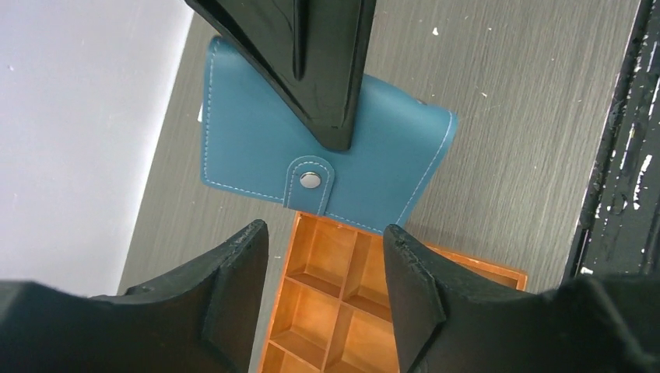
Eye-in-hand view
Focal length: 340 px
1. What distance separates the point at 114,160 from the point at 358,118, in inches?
Approximately 26.3 in.
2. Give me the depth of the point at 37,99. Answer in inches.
Its depth is about 21.1 in.
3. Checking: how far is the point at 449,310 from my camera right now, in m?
About 0.069 m from the camera.
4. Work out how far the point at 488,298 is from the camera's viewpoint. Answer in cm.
Estimated at 6.6 cm.
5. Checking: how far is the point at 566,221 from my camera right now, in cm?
Roughly 32.4 cm from the viewpoint.
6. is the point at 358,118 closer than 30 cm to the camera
Yep.
